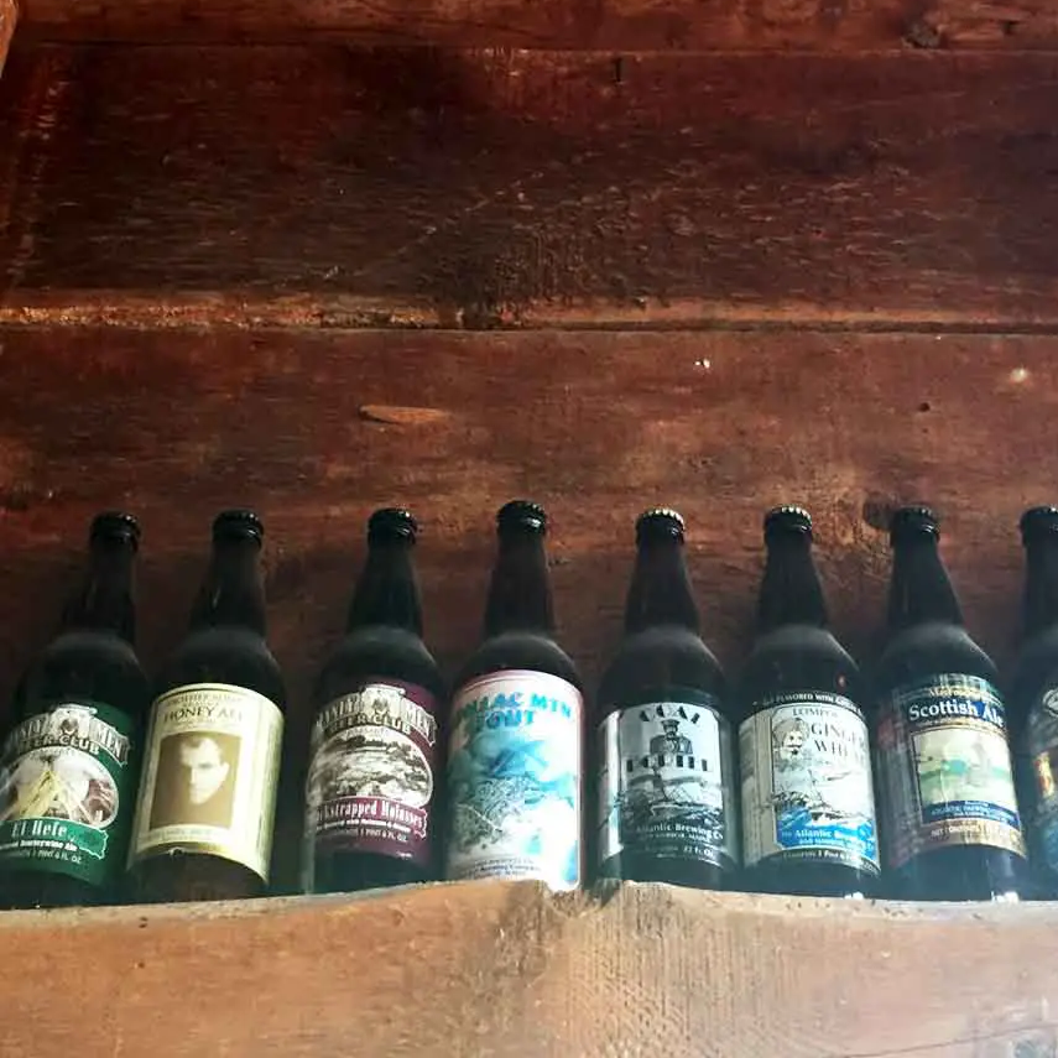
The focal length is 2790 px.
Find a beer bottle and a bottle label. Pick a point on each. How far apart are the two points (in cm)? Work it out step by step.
Beer bottle: at (212, 739), depth ≈ 149.0 cm
Bottle label: at (516, 780), depth ≈ 148.0 cm
Gap across the image ≈ 16.4 cm
Depth gap = 149.0 − 148.0 = 1.0 cm
Distance = √(gap across the image² + depth gap²) = √(16.4² + 1.0²) = 16.4 cm
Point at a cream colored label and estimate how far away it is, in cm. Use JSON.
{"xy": [210, 776], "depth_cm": 148.1}
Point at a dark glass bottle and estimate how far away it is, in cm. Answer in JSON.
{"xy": [941, 740], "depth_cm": 151.2}
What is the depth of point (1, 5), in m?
1.86
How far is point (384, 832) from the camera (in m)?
1.48
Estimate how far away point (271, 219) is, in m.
1.87
